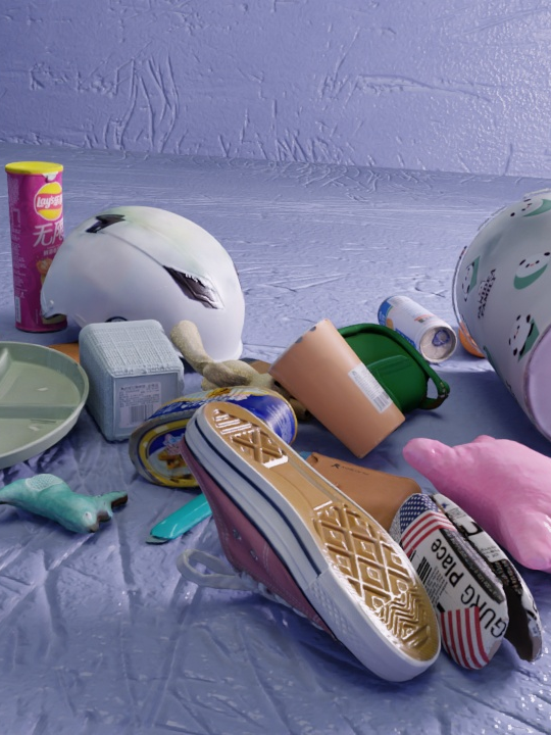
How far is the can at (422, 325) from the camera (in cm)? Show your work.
Opposite edges: (383, 300), (452, 354)
Physical size parallel to the image plane: about 11.3 cm
Size in the image = sqrt((452 - 383)^2 + (354 - 300)^2) = 88 px
Focal length: about 940 px
Distance from the camera = focal length * physical size / size in the image = 940 * 11.3 / 88 = 120.7 cm
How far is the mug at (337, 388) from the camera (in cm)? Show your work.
Opposite edges: (293, 342), (381, 442)
Physical size parallel to the image plane: about 12.7 cm
Size in the image = sqrt((381 - 293)^2 + (442 - 342)^2) = 133 px
Distance from the camera = focal length * physical size / size in the image = 940 * 12.7 / 133 = 89.8 cm
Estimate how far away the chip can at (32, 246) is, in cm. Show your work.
Opposite edges: (34, 161), (37, 333)
Physical size parallel to the image plane: about 22.3 cm
Size in the image = sqrt((37 - 34)^2 + (333 - 161)^2) = 172 px
Distance from the camera = focal length * physical size / size in the image = 940 * 22.3 / 172 = 121.9 cm
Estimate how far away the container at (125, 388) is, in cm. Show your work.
Opposite edges: (125, 320), (125, 440)
Physical size parallel to the image plane: about 12.1 cm
Size in the image = 440 - 320 = 120 px
Distance from the camera = focal length * physical size / size in the image = 940 * 12.1 / 120 = 94.8 cm
